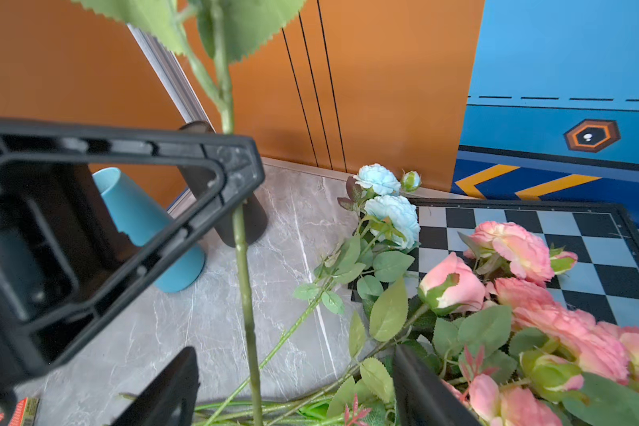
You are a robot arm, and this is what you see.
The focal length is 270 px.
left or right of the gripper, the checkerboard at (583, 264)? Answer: Right
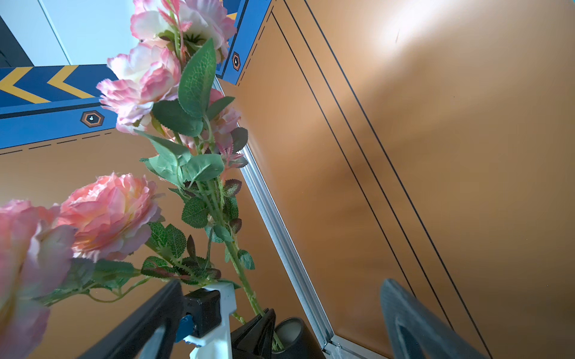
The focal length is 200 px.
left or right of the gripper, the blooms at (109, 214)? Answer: Left
